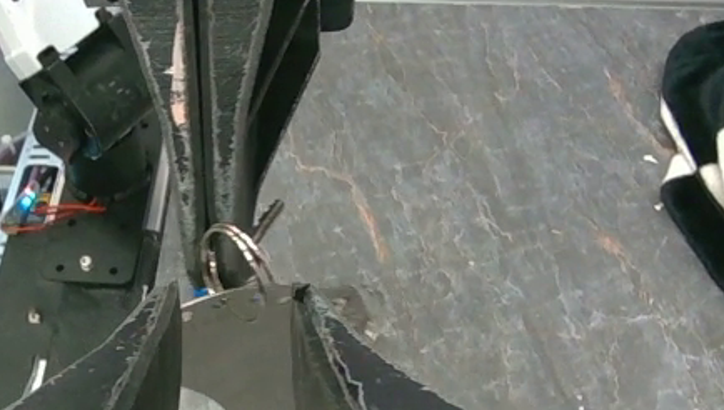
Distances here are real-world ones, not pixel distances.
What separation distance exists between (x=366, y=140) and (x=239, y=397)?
43.1 cm

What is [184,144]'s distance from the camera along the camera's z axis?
15.4 centimetres

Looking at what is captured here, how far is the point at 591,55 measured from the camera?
0.68 metres

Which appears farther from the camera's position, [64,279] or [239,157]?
[64,279]

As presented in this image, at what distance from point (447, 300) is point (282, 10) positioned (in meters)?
0.37

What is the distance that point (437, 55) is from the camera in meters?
0.67

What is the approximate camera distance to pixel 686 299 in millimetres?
544

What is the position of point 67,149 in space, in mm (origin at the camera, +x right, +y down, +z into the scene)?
(-194, -37, 452)

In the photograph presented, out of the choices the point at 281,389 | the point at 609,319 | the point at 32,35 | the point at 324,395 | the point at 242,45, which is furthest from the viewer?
the point at 609,319

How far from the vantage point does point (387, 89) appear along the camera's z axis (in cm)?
63.8

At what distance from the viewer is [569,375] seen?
0.50 m

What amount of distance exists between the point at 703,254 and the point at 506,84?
206 millimetres

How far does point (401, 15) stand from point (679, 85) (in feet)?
0.79

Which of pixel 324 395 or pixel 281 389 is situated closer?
pixel 324 395

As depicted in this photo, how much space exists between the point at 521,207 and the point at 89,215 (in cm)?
32.9

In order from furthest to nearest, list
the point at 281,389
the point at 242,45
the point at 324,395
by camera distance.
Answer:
the point at 281,389 > the point at 242,45 > the point at 324,395

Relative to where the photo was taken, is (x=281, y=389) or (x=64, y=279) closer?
(x=281, y=389)

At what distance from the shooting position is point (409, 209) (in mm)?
566

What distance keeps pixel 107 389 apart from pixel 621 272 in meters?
0.51

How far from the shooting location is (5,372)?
1.477 feet

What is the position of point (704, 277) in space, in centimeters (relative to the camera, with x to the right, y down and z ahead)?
(23.9, 5.2, 55.5)

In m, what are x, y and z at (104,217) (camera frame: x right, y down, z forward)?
(-0.195, 0.009, 0.523)

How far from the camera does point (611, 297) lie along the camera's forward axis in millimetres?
539
